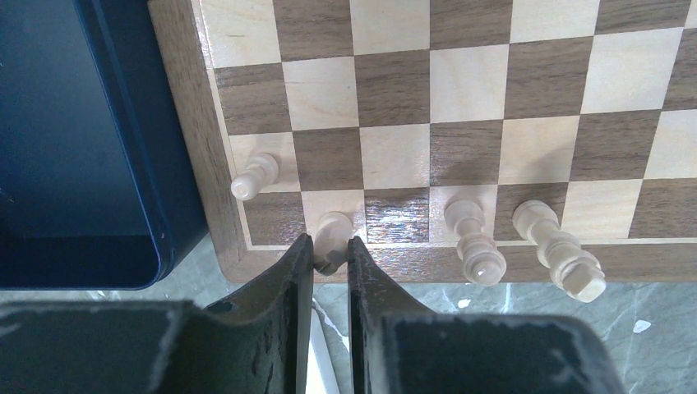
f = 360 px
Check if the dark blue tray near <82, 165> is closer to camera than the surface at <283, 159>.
No

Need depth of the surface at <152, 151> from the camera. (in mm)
About 148 millimeters

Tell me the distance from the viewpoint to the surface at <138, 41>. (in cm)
About 14.1 centimeters

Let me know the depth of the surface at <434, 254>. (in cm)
About 18.0 centimeters

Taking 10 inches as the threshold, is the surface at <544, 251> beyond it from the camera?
No

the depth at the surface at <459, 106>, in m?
About 0.149 meters

